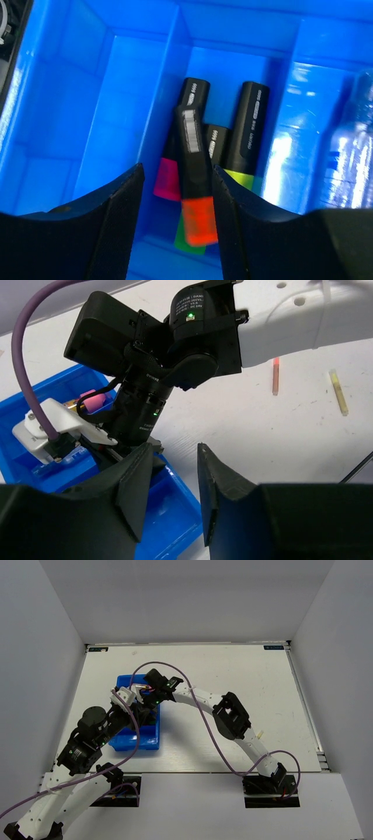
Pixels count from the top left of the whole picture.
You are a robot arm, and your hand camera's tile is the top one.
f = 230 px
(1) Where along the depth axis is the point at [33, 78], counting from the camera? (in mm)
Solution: 156 mm
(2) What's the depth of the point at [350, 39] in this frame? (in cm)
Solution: 14.6 cm
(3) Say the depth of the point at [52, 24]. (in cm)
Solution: 15.9 cm
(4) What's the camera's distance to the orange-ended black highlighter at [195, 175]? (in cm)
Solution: 17.5 cm
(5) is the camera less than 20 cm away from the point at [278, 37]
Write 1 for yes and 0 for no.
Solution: 1
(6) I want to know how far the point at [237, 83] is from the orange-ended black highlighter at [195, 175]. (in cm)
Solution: 9.0 cm
